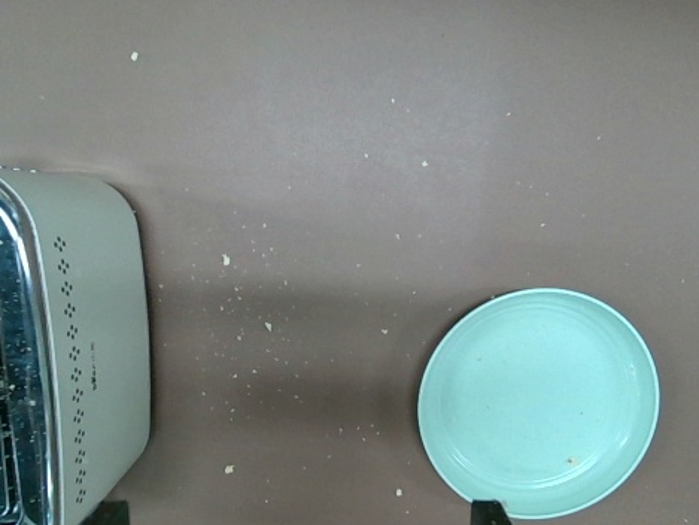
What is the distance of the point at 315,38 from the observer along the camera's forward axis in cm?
46.4

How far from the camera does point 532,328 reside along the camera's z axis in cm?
48.2

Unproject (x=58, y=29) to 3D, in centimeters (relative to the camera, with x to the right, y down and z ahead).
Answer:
(-23.1, -18.5, 46.2)

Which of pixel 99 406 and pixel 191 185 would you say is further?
pixel 191 185

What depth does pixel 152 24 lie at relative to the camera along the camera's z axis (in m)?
0.462

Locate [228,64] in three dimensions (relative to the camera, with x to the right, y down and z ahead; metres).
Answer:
(-0.096, -0.157, 0.466)

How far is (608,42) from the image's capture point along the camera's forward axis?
1.530 ft

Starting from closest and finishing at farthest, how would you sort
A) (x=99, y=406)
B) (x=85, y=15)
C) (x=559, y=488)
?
1. (x=99, y=406)
2. (x=85, y=15)
3. (x=559, y=488)

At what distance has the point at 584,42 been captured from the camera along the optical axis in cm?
46.6

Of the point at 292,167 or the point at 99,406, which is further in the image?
the point at 292,167

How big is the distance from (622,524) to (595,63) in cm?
39.7

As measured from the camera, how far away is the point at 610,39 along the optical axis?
46.6cm

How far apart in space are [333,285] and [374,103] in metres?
0.151

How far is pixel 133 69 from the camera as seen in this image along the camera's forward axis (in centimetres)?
46.5

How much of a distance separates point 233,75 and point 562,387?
375mm

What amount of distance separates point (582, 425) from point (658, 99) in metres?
0.276

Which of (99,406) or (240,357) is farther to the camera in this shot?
(240,357)

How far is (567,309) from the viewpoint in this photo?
47.6 cm

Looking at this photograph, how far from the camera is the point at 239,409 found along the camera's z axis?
493mm

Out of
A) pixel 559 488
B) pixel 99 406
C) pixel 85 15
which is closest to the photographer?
pixel 99 406

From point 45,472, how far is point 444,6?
42.8 centimetres

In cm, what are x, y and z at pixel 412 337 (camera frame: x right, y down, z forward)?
(5.3, 6.4, 48.8)

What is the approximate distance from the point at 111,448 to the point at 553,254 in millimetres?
373
